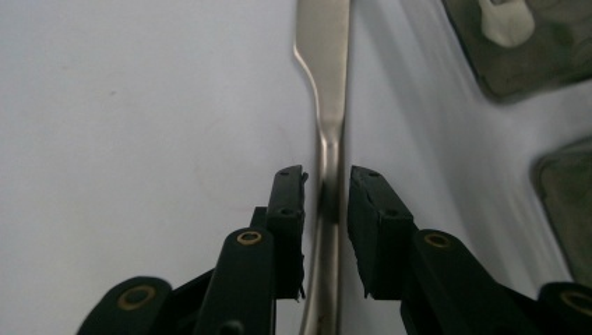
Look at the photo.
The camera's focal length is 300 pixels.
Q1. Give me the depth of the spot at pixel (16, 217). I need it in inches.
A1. That's 4.7in.

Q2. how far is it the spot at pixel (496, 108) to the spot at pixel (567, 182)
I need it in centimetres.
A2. Roughly 3.5cm in a straight line.

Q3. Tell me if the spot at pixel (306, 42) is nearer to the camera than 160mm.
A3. yep

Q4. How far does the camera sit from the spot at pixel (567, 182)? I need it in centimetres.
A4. The depth is 10.2cm.

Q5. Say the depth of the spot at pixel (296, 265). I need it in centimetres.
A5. 7.4cm or so.

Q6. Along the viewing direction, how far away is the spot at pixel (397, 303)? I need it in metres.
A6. About 0.117m from the camera.

